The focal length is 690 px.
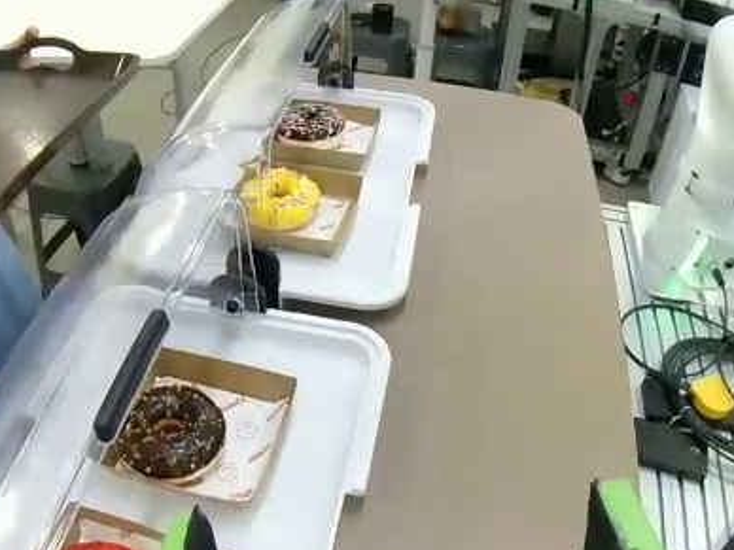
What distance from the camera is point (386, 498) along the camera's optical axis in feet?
1.78

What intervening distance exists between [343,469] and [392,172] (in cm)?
44.3

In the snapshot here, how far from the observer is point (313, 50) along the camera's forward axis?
2.292 ft

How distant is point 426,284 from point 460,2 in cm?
225.7

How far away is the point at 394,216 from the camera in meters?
0.81

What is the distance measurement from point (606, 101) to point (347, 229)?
2.35 m

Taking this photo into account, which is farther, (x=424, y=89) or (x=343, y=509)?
(x=424, y=89)

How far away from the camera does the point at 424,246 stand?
785mm

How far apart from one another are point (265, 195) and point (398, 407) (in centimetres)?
30.5

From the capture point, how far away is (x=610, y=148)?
8.870 feet

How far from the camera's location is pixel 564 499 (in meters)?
0.55

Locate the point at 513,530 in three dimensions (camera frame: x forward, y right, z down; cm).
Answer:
(52.8, 12.2, 20.8)

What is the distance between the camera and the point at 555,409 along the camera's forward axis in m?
0.62

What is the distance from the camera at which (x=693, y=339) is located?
89.1cm

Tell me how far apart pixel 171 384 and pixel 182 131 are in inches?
9.48

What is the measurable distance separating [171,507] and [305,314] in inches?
9.97

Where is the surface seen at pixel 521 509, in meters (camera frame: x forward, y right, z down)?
(0.543, 0.131, 0.195)

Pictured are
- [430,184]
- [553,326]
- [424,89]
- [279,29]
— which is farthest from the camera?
[424,89]

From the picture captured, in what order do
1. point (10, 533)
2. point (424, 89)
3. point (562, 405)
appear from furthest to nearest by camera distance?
point (424, 89) > point (562, 405) > point (10, 533)

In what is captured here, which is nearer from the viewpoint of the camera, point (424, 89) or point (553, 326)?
point (553, 326)

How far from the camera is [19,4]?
138.8cm

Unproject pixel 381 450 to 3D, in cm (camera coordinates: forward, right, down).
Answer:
(57.7, 1.3, 15.1)

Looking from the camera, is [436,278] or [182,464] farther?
[436,278]
